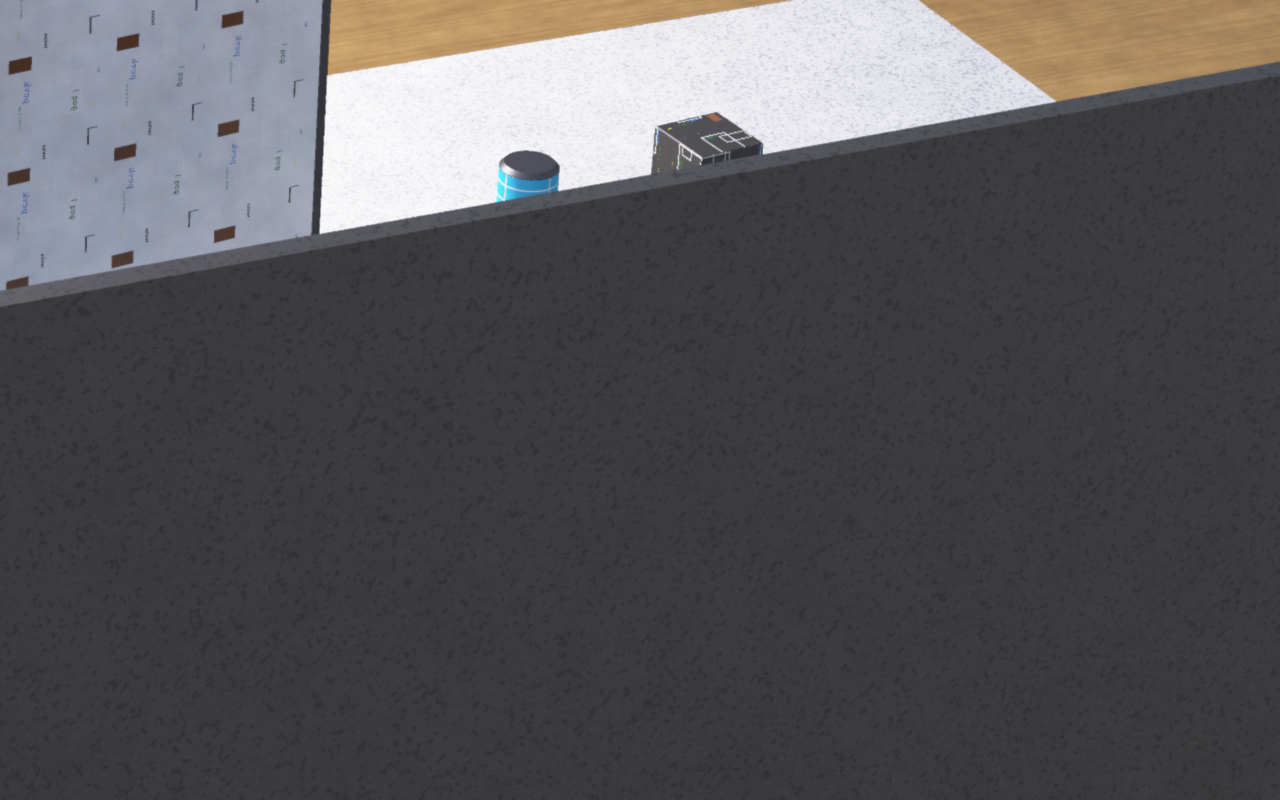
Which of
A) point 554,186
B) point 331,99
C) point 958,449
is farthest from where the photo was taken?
point 331,99

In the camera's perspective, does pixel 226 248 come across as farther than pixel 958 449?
Yes

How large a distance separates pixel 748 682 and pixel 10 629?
61.1 cm

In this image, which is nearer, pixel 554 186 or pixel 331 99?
pixel 554 186

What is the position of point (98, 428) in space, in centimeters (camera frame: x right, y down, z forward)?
(-35.0, 1.8, 293.1)

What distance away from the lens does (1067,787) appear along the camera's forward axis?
3.556 metres

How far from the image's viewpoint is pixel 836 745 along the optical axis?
340.6 centimetres

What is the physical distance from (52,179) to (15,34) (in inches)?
5.36

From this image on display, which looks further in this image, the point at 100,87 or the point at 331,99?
the point at 331,99

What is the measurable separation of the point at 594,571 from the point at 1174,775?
64.0cm

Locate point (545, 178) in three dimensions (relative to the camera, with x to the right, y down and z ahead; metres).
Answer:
(-0.081, -0.190, 3.888)

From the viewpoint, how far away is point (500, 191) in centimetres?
390.5

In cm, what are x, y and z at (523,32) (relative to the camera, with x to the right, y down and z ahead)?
(-16.2, -51.2, 631.4)

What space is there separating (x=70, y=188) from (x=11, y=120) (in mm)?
89

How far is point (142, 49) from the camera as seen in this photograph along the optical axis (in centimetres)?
354.5

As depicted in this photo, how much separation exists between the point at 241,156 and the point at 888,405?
66.1 cm

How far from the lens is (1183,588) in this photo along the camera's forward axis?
351.6 cm

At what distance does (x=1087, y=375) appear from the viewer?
3356mm

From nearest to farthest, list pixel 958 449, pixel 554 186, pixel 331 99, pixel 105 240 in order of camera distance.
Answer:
1. pixel 958 449
2. pixel 105 240
3. pixel 554 186
4. pixel 331 99

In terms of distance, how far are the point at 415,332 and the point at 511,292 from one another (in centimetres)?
7.3

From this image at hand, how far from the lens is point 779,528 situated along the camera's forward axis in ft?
10.738

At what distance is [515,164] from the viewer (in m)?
3.898

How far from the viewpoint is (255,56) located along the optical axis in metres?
3.616
